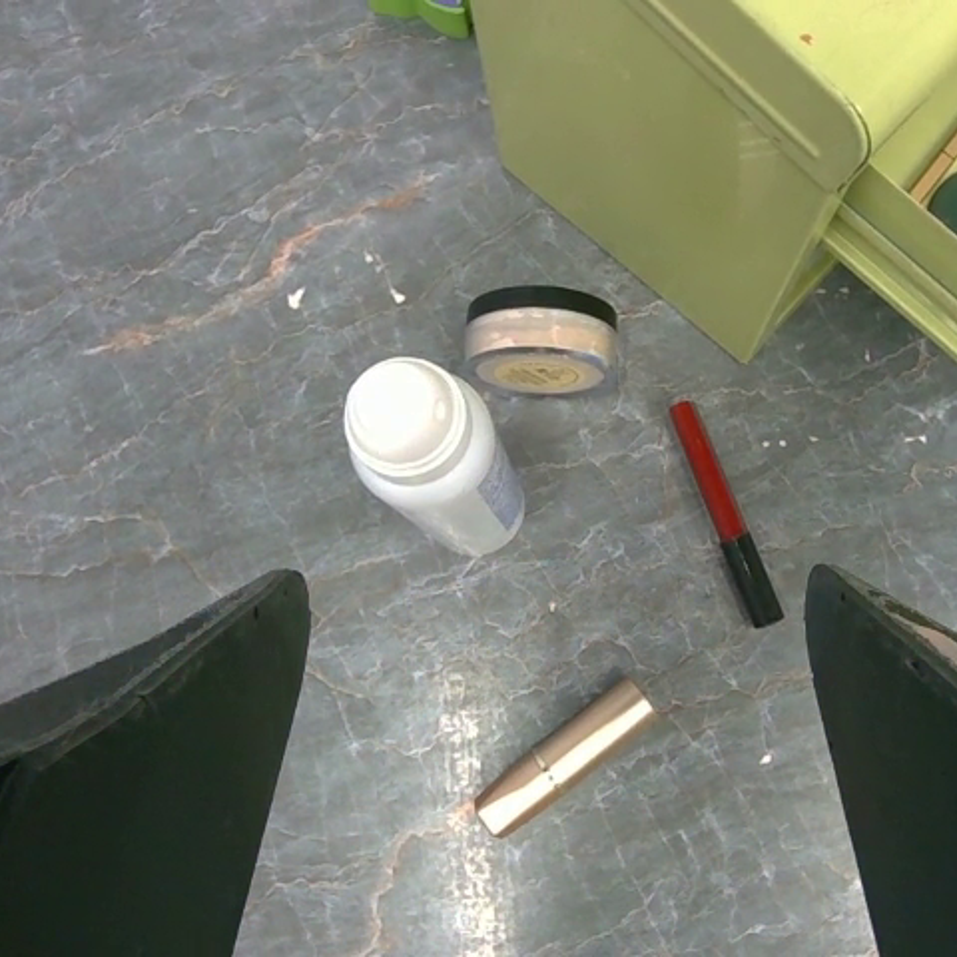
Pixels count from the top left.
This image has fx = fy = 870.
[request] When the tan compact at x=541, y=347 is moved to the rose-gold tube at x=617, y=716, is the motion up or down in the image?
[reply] Down.
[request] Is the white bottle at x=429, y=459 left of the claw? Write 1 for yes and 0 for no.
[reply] 1
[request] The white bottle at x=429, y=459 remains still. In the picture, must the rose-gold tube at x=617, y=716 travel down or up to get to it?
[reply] Up.
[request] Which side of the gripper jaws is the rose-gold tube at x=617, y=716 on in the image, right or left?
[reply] Right.
